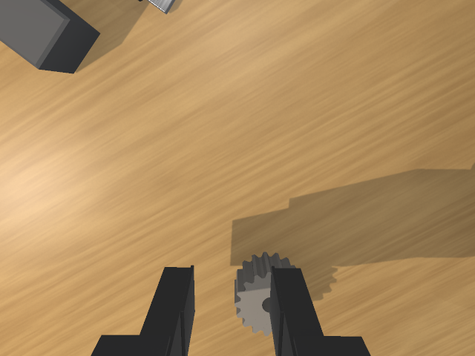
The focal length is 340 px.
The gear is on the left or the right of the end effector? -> Right
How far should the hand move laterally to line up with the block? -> Left 7 cm
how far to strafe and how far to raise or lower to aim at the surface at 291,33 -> Right 3 cm; up 11 cm
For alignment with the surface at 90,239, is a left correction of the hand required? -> Yes
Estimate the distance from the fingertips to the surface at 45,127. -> 12 cm
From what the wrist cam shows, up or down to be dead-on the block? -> Up
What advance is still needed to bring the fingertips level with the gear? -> 1 cm
